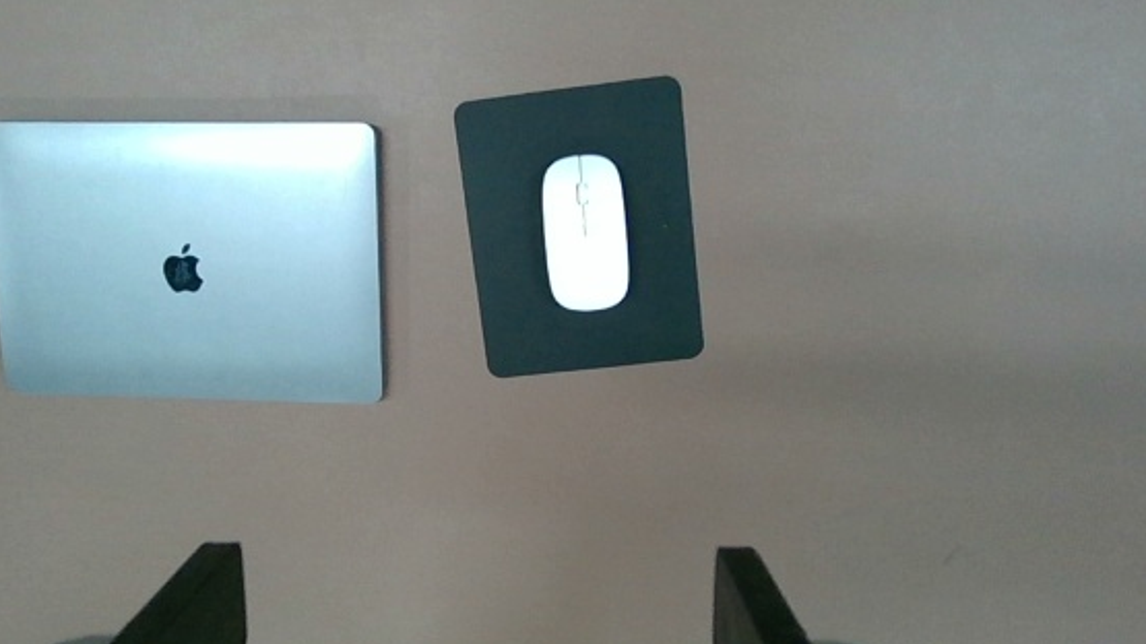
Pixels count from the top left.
Q: Would it be a mistake to say the white mouse is bigger than the silver laptop?
(A) yes
(B) no
A: A
Q: Once the picture is given a quarter turn to the right, is the white mouse positioned lower or higher than the silver laptop?
(A) higher
(B) lower
A: B
Q: Suppose two grippers wait at opposite side edges of the image. Which one, right or left, has the longer reach to the silver laptop?
(A) left
(B) right
A: B
